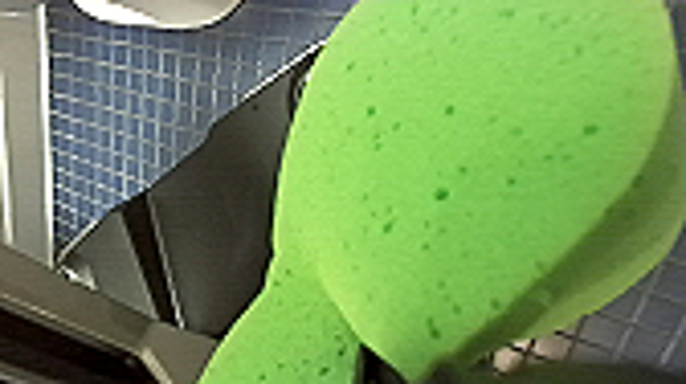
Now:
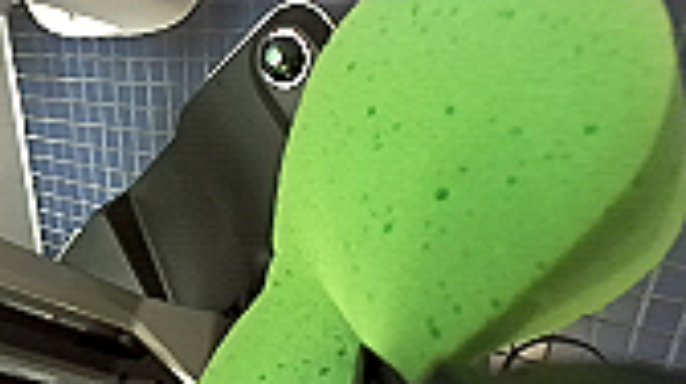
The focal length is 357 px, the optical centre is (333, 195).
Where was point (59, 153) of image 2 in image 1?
[80, 132]
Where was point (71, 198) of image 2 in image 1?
[87, 178]
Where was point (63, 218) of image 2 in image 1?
[76, 196]
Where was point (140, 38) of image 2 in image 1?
[175, 33]
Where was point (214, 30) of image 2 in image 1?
[251, 35]
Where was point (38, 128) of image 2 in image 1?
[63, 105]
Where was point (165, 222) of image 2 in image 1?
[179, 229]
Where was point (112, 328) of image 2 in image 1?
[120, 352]
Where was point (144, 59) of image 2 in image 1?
[177, 54]
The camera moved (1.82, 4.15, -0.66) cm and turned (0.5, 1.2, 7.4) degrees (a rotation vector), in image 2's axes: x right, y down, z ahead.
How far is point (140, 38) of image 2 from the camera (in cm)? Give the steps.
Same point in image 1: (175, 33)
Lens distortion: small
Corrected for the turn = (175, 33) rotated by (-0.5, -1.2, -7.4) degrees = (147, 57)
Parallax in y = 57 - 38 = 19 px
Pixels from centre = 57 - 195 = -138 px
Depth = (focal length × move down - pixels from centre × move ahead) / parallax = (357 × 4.15 - (-138) × (-0.66)) / 19 = (1481.55 - 91.08) / 19 = 1390.47 / 19 = 73.2 cm
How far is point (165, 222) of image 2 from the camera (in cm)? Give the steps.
Same point in image 1: (179, 229)
Lens distortion: small
Corrected for the turn = (179, 229) rotated by (-0.5, -1.2, -7.4) degrees = (176, 253)
Parallax in y = 253 - 222 = 31 px
Pixels from centre = 253 - 195 = 58 px
Depth = (focal length × move down - pixels from centre × move ahead) / parallax = (357 × 4.15 - 58 × (-0.66)) / 31 = (1481.55 - (-38.28)) / 31 = 1519.83 / 31 = 49.0 cm
